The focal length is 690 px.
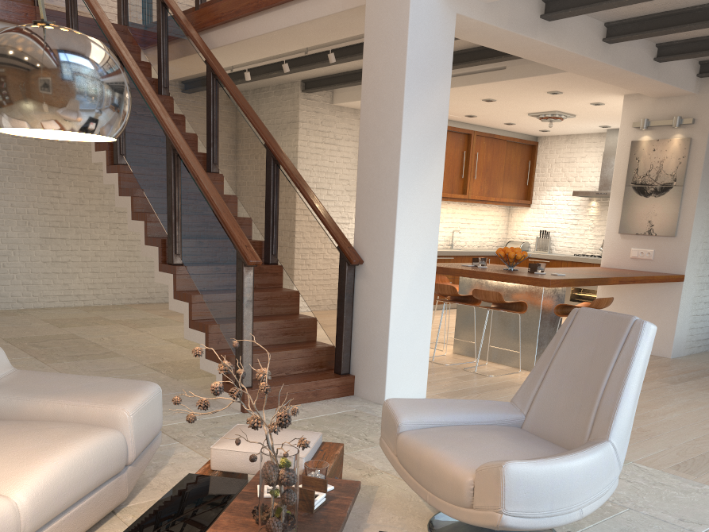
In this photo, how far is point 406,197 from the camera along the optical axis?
16.4 feet

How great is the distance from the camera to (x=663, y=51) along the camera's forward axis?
6.93 m

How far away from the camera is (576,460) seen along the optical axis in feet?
8.27

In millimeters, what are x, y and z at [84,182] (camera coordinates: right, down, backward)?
(-3524, -1069, -9339)

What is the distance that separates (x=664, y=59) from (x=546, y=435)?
16.5ft

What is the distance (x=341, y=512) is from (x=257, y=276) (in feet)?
12.4

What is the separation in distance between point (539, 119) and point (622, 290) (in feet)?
9.47

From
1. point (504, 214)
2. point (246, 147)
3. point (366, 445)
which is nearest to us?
point (366, 445)

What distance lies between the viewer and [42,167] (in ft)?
29.5

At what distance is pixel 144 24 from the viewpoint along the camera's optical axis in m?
7.72

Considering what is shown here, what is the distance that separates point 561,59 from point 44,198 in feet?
20.8

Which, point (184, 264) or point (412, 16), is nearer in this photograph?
point (412, 16)

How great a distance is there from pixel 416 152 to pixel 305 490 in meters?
3.26

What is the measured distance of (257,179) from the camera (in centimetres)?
618

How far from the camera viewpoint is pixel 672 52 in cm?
686

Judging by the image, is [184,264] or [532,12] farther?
[532,12]

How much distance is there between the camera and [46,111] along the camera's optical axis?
1464mm

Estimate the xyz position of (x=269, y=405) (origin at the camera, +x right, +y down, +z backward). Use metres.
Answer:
(-0.60, 0.98, -4.80)

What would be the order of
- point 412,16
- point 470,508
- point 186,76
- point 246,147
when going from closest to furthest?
point 470,508, point 412,16, point 246,147, point 186,76

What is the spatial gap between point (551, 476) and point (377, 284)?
2.81 metres

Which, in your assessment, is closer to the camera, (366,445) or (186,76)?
(366,445)

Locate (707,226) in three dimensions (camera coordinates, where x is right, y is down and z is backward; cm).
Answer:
(383, -41, -778)

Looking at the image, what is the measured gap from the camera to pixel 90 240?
942cm
